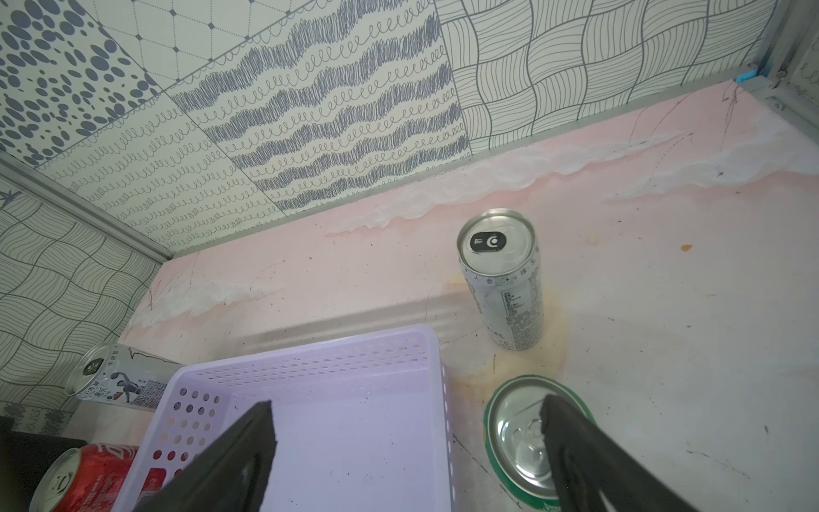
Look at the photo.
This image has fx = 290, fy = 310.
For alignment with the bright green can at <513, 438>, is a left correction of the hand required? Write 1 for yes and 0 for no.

0

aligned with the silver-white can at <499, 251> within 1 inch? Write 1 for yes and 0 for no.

0

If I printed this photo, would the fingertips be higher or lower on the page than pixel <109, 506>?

The fingertips are higher in the photo.

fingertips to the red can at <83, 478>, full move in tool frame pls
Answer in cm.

In the end effector's own frame, reaching the red can at <83, 478> takes a move of 32.0 centimeters left, 22.8 centimeters down and 9.4 centimeters forward.

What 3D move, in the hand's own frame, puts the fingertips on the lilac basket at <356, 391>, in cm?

Measured from the fingertips in the tool frame, the lilac basket at <356, 391> lies 5.9 centimeters left, 19.9 centimeters down and 16.7 centimeters forward.

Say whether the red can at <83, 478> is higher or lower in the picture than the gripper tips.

In the picture, the red can at <83, 478> appears lower than the gripper tips.

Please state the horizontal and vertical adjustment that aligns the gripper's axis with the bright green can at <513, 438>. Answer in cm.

Move the gripper 6.1 centimeters right and 7.5 centimeters down.

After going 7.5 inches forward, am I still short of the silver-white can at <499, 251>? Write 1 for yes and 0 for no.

0

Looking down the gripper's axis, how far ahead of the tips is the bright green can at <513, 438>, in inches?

Around 1.6 inches to go.

